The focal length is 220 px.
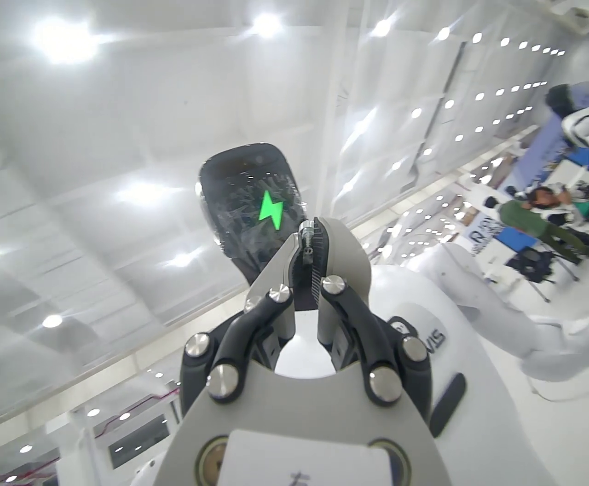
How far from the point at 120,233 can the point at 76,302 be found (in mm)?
1430

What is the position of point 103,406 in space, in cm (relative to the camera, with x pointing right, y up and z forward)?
(-385.0, -331.2, 372.4)

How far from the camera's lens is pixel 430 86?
4274 mm

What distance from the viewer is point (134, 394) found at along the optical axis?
3.999 meters

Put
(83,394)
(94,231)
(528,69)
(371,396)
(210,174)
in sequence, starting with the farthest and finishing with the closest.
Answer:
(528,69) → (83,394) → (94,231) → (210,174) → (371,396)

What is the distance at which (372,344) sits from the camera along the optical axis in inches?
2.67

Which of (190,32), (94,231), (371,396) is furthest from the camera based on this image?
(94,231)

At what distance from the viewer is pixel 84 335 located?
11.475 ft

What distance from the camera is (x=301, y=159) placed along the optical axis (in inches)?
154.24

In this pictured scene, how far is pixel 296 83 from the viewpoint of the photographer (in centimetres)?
308.8

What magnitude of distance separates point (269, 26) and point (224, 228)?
3.328 metres

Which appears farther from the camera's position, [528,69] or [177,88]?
[528,69]

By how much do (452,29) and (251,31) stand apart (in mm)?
3691

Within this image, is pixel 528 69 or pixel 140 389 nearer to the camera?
pixel 140 389

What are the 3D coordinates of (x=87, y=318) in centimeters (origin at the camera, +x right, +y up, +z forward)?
(-362.2, -143.4, 336.4)

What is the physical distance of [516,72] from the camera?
5064 millimetres

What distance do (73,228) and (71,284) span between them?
94.6 cm

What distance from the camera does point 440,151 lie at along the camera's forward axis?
225.84 inches

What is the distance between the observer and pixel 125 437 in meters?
3.712

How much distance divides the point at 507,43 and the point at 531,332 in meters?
7.127

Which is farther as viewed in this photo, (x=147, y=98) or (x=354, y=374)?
(x=147, y=98)

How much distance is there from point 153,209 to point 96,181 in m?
0.719

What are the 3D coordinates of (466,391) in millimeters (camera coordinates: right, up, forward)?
(165, -161, 214)
